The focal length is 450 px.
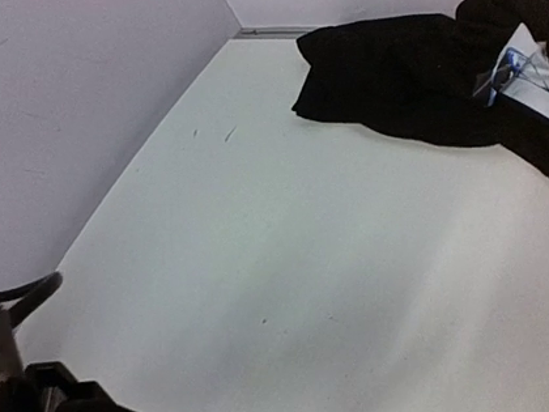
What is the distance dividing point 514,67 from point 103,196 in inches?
22.00

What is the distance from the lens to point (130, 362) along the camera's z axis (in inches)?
16.79

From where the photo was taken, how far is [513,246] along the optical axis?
32.6 cm

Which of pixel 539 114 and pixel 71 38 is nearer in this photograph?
pixel 539 114

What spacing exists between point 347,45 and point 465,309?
32.1 cm

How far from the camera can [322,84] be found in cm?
50.9

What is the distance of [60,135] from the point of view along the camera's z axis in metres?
0.562

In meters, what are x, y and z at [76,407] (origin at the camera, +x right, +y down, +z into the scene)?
(-0.065, 0.065, 0.127)

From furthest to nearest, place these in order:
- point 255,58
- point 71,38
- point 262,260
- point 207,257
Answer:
1. point 255,58
2. point 71,38
3. point 207,257
4. point 262,260

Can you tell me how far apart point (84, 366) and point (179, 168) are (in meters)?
0.272

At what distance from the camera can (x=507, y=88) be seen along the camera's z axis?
0.364 m

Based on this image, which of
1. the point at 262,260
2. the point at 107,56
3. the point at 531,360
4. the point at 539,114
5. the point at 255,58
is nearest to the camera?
the point at 531,360

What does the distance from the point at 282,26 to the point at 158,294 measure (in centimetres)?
47.2

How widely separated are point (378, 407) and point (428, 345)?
2.34 inches

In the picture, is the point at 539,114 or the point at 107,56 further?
the point at 107,56

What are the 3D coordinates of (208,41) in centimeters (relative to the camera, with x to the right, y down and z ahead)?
(-11.0, -27.5, 71.4)

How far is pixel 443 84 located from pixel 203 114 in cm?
34.1

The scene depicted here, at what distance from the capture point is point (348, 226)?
408 mm

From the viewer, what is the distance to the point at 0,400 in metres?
0.079

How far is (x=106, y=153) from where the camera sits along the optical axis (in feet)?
2.051

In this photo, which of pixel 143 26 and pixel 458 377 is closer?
pixel 458 377

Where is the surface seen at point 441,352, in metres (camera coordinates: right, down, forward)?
(0.124, 0.108, 0.307)

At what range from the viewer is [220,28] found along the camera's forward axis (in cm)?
72.4
